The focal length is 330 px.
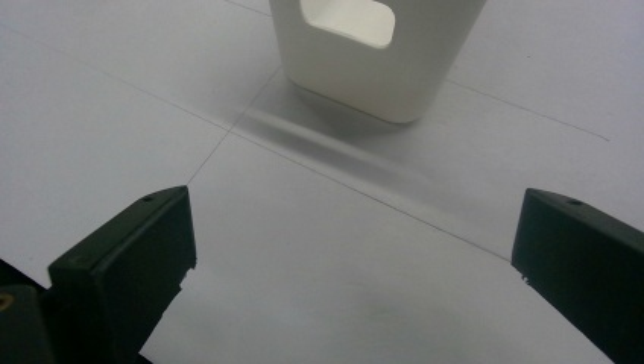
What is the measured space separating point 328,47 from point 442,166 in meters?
0.085

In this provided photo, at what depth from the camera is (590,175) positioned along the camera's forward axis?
0.174 meters

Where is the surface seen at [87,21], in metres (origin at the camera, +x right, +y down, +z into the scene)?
(-0.162, -0.110, 0.226)

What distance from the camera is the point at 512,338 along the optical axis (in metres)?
0.138

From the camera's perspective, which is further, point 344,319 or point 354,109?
point 354,109

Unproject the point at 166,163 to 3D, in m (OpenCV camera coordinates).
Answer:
(-0.083, -0.010, 0.177)

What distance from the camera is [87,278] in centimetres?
5.5

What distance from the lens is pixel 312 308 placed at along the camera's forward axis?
0.144 meters

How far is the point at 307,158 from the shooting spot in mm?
177

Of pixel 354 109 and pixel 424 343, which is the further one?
pixel 354 109

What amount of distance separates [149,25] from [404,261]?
22.5cm

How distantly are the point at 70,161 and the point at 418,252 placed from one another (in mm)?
188

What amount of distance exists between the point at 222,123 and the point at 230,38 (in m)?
0.069

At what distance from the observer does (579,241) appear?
2.80 inches

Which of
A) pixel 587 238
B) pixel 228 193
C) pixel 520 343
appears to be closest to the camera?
pixel 587 238

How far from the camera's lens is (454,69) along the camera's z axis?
0.206 meters

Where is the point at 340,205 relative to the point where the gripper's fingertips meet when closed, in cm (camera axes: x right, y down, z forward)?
(0.1, 0.5, 5.3)

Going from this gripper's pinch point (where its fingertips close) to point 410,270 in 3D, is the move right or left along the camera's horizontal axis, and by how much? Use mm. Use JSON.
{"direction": "right", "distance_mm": 32}

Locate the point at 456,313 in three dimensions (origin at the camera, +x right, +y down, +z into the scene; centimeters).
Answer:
(5.9, 5.7, 14.3)

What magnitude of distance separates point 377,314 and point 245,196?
8.4 centimetres

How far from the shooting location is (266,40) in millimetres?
217

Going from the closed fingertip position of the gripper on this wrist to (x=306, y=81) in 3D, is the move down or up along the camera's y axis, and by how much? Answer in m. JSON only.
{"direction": "up", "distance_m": 0.063}

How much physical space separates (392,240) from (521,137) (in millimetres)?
98

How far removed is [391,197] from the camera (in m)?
0.167

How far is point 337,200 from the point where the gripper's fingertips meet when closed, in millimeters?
54

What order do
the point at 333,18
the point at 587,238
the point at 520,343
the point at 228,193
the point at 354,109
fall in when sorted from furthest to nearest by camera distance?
the point at 333,18 → the point at 354,109 → the point at 228,193 → the point at 520,343 → the point at 587,238

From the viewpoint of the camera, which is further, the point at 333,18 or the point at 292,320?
the point at 333,18
